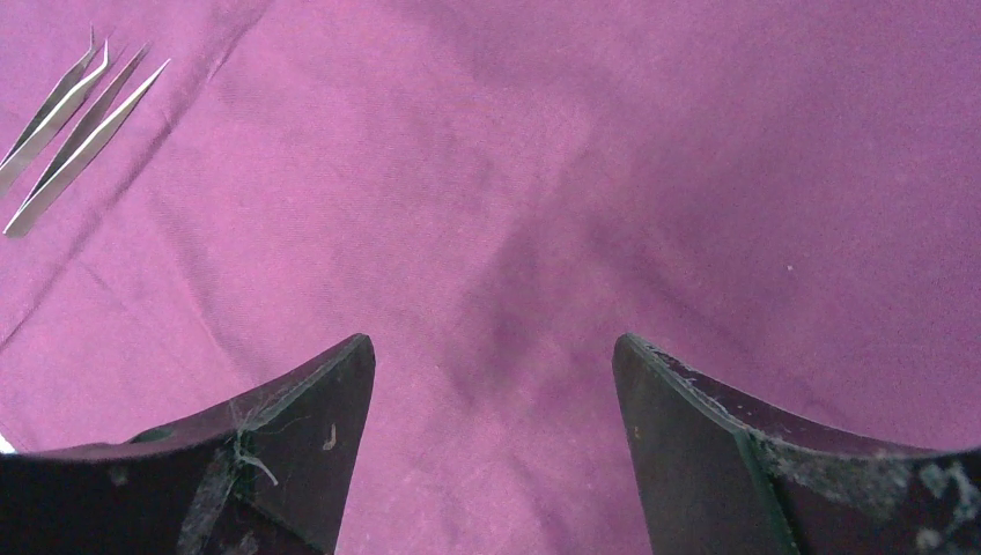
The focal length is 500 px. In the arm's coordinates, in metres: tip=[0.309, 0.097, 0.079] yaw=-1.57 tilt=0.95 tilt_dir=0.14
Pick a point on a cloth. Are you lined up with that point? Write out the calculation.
Cloth: at (488, 182)
Where the gripper would land, going straight down: (525, 334)
Gap right in the image ≈ -0.016 m
Gap up in the image ≈ 0.069 m
Image right, in the arm's axes = (cos(yaw), sin(yaw)) = (cos(-1.57), sin(-1.57)) = (0.001, -1.000)
Image up, in the arm's axes = (-sin(yaw), cos(yaw)) = (1.000, 0.001)
Move = gap right × image right + gap up × image up = -0.016 × (0.001, -1.000) + 0.069 × (1.000, 0.001) = (0.069, 0.016) m
Goal = tip + move = (0.309, 0.097) + (0.069, 0.016) = (0.378, 0.113) m
Distance to move = √(0.069² + 0.016²) = 0.071 m
Lined up (within 0.02 m)? 0.071 ≥ 0.02, so no
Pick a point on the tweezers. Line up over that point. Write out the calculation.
Tweezers: at (93, 132)
Where the gripper would land, going straight down: (525, 334)
Gap right in the image ≈ -0.235 m
Gap up in the image ≈ 0.108 m
Image right, in the arm's axes = (cos(yaw), sin(yaw)) = (cos(-1.57), sin(-1.57)) = (0.001, -1.000)
Image up, in the arm's axes = (-sin(yaw), cos(yaw)) = (1.000, 0.001)
Move = gap right × image right + gap up × image up = -0.235 × (0.001, -1.000) + 0.108 × (1.000, 0.001) = (0.108, 0.235) m
Goal = tip + move = (0.309, 0.097) + (0.108, 0.235) = (0.417, 0.332) m
Distance to move = √(0.108² + 0.235²) = 0.259 m
Lined up before moving (within 0.02 m)? 0.259 ≥ 0.02, so no
